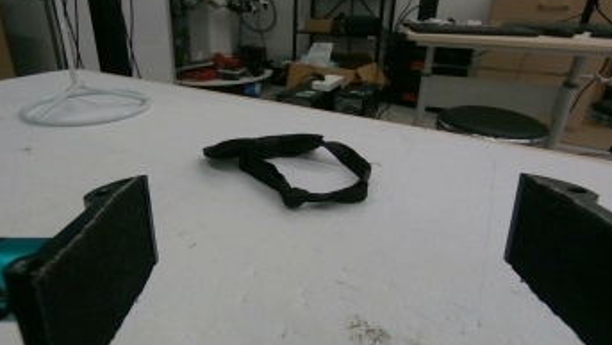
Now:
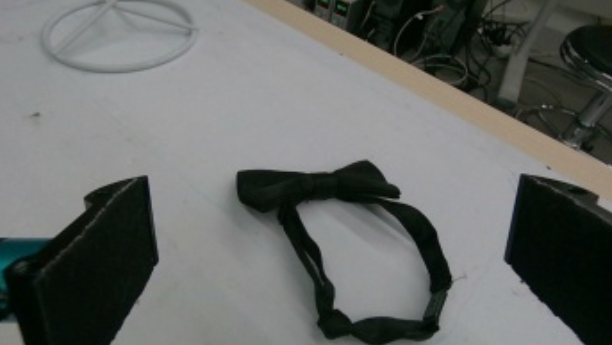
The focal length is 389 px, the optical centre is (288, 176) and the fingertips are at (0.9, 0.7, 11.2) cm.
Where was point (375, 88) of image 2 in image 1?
[294, 111]
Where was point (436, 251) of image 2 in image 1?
[356, 158]
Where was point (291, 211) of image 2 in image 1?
[249, 156]
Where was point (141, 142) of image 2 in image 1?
[120, 151]
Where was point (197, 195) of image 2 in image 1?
[173, 167]
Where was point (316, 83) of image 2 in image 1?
[249, 113]
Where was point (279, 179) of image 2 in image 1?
[235, 143]
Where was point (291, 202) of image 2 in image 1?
[247, 150]
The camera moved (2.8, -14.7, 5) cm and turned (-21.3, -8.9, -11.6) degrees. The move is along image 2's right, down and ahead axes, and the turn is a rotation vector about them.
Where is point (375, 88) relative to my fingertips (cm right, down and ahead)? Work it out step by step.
Same point in image 1: (294, 111)
Lens distortion: small
Corrected for the turn = (294, 111) rotated by (21.3, 8.9, 11.6) degrees = (393, -48)
Shift in y = -48 - 88 = -136 px
Pixels from centre = -48 - 176 = -224 px
Depth = (focal length * move down - pixels from centre * move ahead) / shift = (389 * (-14.7) - (-224) * 5) / (-136) = (-5718.3 - (-1120)) / (-136) = -4598.3 / (-136) = 33.8 cm
Right of the camera = (x - centre x) * depth / focal length = (375 - 288) * 33.8 / 389 = 7.6 cm
Down from the camera = (y - centre y) * depth / focal length = (88 - 176) * 33.8 / 389 = -7.6 cm
Offset = (right, down, depth) - fingertips = (7.6, -7.6, 33.8) - (0.9, 0.7, 11.2) = (6.7, -8.3, 22.6) cm
Between the fingers? no
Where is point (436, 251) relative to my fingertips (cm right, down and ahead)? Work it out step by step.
Same point in image 1: (356, 158)
Lens distortion: small
Corrected for the turn = (356, 158) rotated by (21.3, 8.9, 11.6) degrees = (448, 23)
Shift in y = 23 - 251 = -228 px
Pixels from centre = 23 - 176 = -153 px
Depth = (focal length * move down - pixels from centre * move ahead) / shift = (389 * (-14.7) - (-153) * 5) / (-228) = (-5718.3 - (-765)) / (-228) = -4953.3 / (-228) = 21.7 cm
Right of the camera = (x - centre x) * depth / focal length = (436 - 288) * 21.7 / 389 = 8.3 cm
Down from the camera = (y - centre y) * depth / focal length = (251 - 176) * 21.7 / 389 = 4.2 cm
Offset = (right, down, depth) - fingertips = (8.3, 4.2, 21.7) - (0.9, 0.7, 11.2) = (7.4, 3.5, 10.5) cm
Between the fingers? no
